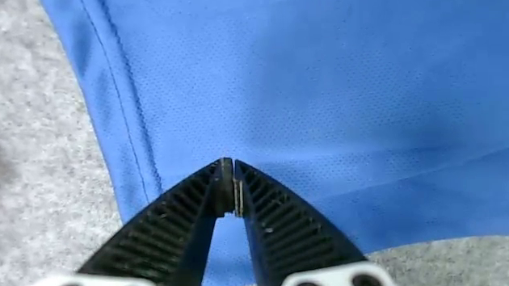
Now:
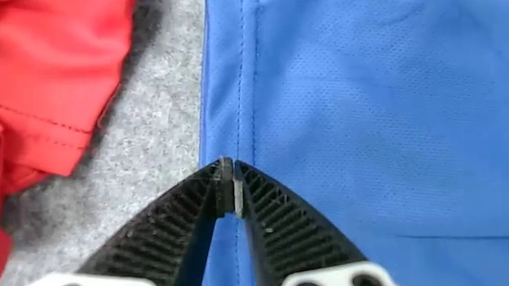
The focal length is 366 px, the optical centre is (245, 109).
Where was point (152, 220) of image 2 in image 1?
on the gripper
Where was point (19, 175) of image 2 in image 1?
out of view
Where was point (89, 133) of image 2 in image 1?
out of view
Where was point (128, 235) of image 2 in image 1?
on the gripper
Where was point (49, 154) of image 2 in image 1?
out of view
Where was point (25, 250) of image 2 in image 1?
out of view
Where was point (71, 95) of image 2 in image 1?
out of view
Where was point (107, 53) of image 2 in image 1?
out of view
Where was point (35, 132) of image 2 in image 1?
out of view
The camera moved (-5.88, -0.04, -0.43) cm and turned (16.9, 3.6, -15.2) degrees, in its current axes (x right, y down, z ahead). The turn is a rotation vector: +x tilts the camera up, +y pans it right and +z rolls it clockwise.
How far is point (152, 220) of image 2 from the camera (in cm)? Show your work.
In image 1: it moves with the camera, so can't triangulate
Depth by eye ~ 9.5 cm
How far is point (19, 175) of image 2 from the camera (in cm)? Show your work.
In image 1: out of view, so can't triangulate
Depth by eye ~ 13.4 cm
